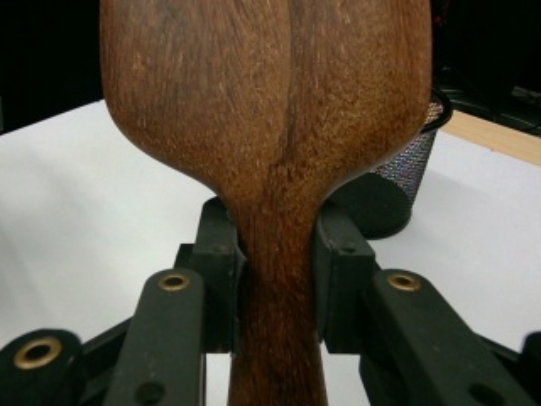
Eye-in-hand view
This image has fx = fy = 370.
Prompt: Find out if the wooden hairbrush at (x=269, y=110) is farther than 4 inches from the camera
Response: No.

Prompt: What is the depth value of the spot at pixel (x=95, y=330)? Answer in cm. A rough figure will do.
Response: 23 centimetres.

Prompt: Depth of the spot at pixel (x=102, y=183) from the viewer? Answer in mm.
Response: 344 millimetres.

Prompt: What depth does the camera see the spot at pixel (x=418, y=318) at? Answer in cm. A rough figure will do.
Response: 6 centimetres.

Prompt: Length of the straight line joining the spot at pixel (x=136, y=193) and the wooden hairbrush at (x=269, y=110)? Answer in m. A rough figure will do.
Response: 0.29 metres.

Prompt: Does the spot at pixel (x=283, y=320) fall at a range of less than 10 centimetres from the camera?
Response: Yes.

